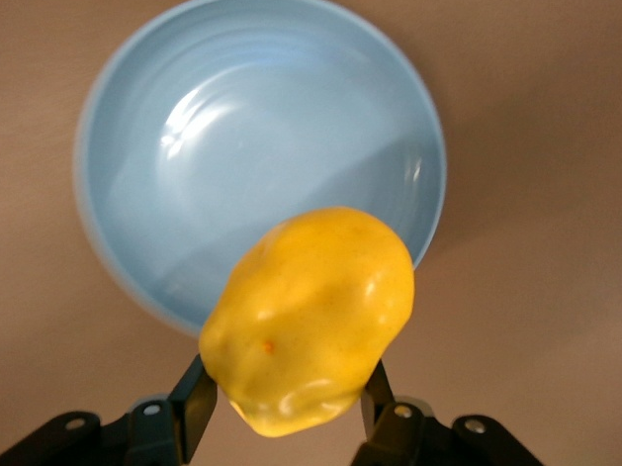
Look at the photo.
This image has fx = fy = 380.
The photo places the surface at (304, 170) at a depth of 0.232 m.
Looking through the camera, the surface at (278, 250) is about 0.135 m away.
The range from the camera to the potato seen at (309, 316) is 0.126 m.
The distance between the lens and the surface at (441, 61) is 0.218 m.
